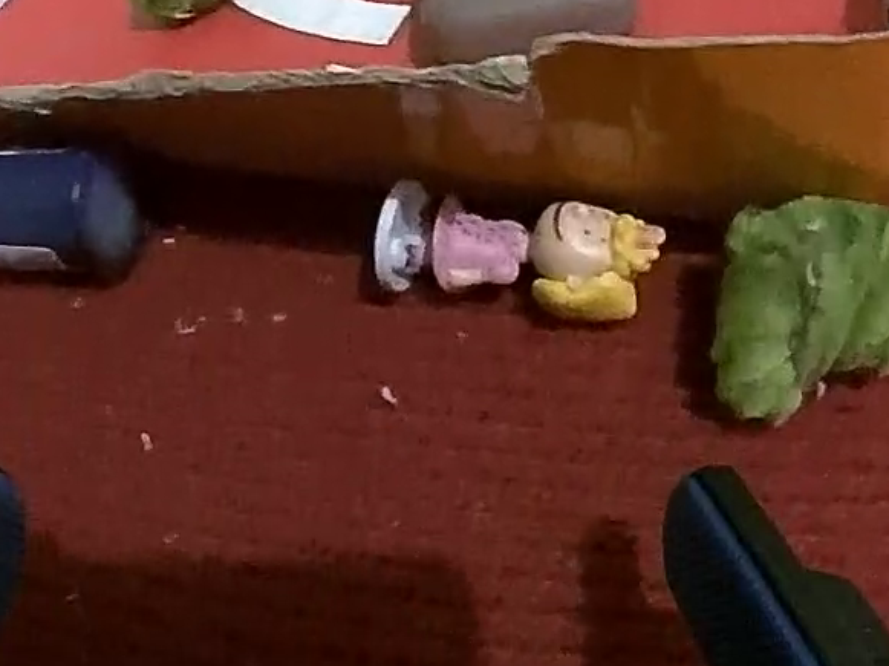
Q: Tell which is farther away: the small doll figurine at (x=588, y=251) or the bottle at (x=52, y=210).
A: The bottle, it's more distant.
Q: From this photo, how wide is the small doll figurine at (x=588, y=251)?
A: Around 1.9 centimetres, I'd say.
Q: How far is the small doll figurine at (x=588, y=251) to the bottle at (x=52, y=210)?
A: roughly 10.5 centimetres
